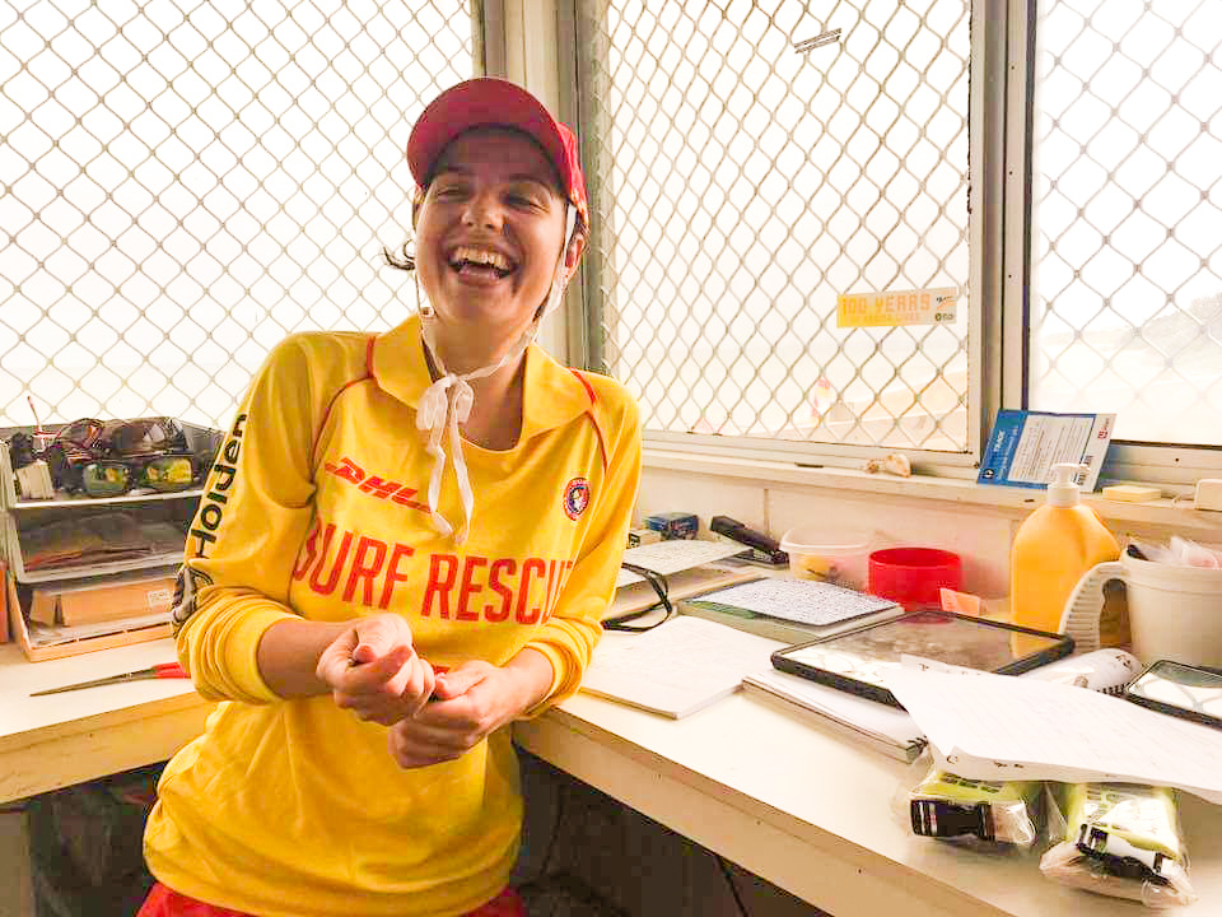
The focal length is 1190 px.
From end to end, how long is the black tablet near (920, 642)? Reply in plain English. From one end to the other, the black tablet near (920, 642) is roughly 29.2 cm.
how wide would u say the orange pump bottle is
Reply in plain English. A gripper closing on the orange pump bottle needs an opening of about 10.5 cm.
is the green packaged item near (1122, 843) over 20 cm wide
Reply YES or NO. NO
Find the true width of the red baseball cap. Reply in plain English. The red baseball cap measures 15.4 cm across.
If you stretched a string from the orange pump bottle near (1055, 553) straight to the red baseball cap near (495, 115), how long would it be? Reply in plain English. A string stretched from the orange pump bottle near (1055, 553) to the red baseball cap near (495, 115) would measure 71.2 cm.
